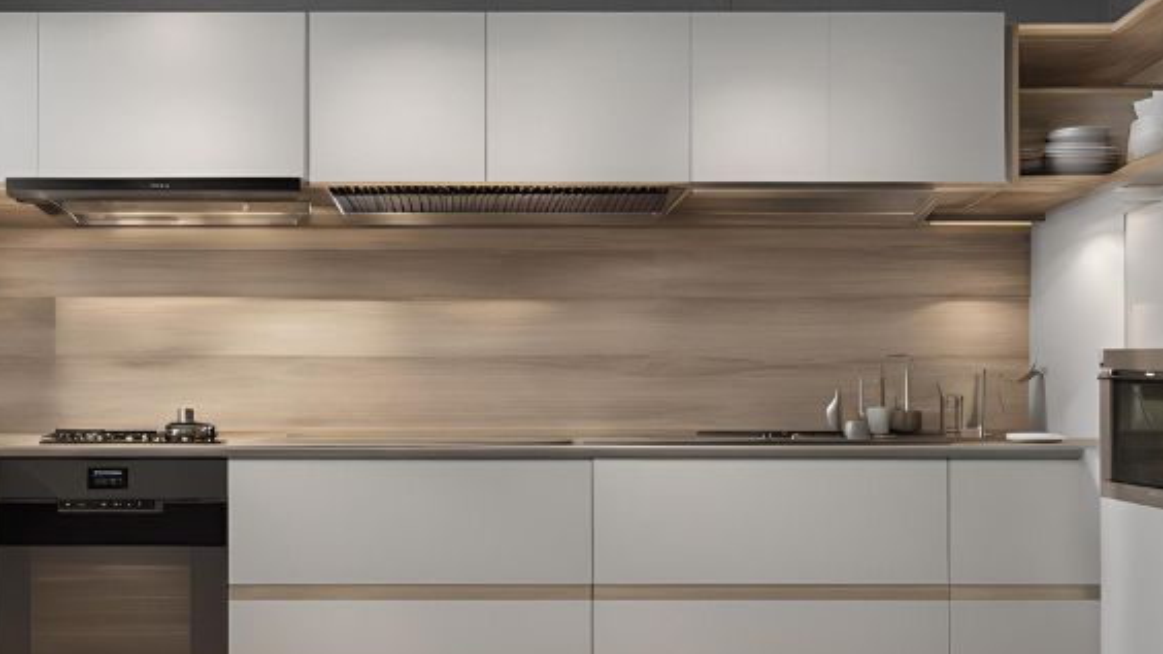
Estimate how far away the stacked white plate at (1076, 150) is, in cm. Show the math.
Endpoints: (1043, 151), (1118, 151)
Physical size ~ 22.8 cm
Apparent size = 1118 - 1043 = 75 px
Focal length ~ 1420 px
Distance from the camera = focal length * physical size / apparent size = 1420 * 22.8 / 75 = 431.7 cm
